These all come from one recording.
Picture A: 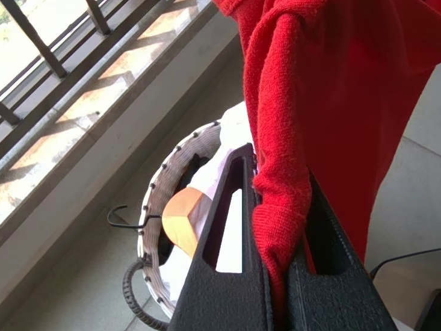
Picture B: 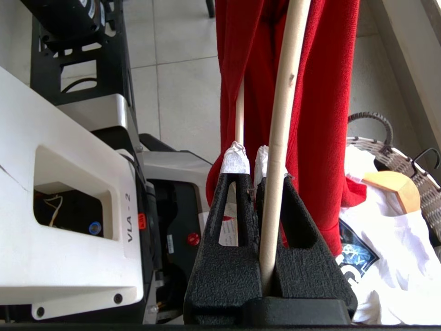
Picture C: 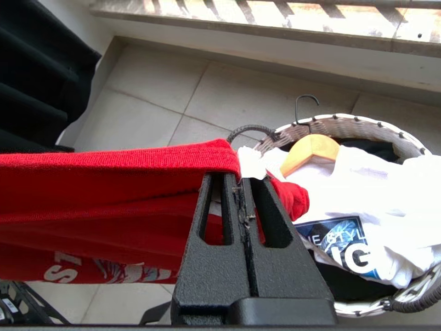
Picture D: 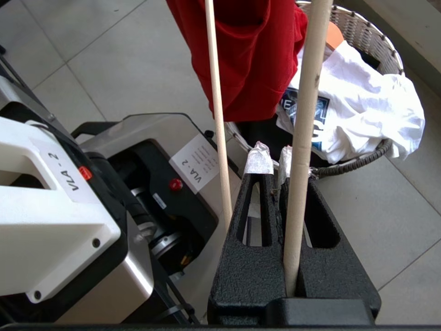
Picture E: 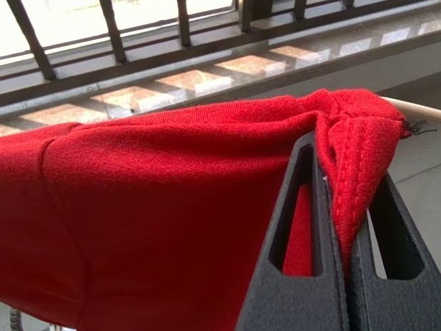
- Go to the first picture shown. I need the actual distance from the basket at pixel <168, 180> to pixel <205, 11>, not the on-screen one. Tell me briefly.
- Around 448 mm.
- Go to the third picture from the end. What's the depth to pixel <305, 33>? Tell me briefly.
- Around 739 mm.
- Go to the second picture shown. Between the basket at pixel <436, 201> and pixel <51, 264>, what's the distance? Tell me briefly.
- 667 mm or so.
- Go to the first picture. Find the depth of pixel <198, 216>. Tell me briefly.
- It's 652 mm away.
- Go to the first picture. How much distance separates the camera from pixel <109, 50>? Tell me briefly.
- It's roughly 853 mm from the lens.
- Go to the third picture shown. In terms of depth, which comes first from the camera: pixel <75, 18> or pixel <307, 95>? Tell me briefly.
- It's pixel <307, 95>.
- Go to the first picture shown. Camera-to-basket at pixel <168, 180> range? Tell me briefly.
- Around 697 mm.
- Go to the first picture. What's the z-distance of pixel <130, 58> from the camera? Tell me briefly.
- The camera is 868 mm from pixel <130, 58>.
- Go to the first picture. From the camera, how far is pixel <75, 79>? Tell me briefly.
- Roughly 810 mm from the viewpoint.
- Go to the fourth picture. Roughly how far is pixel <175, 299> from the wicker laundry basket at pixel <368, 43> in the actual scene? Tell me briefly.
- 592 mm
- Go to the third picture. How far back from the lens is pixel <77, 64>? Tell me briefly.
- It's about 665 mm away.
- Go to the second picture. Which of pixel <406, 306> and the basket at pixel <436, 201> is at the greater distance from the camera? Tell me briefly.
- the basket at pixel <436, 201>
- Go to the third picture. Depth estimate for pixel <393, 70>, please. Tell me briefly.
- 746 mm.
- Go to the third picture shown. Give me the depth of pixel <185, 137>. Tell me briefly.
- 1182 mm or so.
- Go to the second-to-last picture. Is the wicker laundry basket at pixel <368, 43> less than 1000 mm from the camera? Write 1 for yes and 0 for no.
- 1
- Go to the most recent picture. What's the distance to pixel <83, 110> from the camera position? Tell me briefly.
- 907 mm, roughly.
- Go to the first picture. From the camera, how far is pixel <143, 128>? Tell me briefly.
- Estimated at 985 mm.
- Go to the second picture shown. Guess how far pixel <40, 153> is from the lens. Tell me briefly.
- Depth: 238 mm.
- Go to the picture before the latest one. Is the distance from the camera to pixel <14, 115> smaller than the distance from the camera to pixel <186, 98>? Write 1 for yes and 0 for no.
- 1
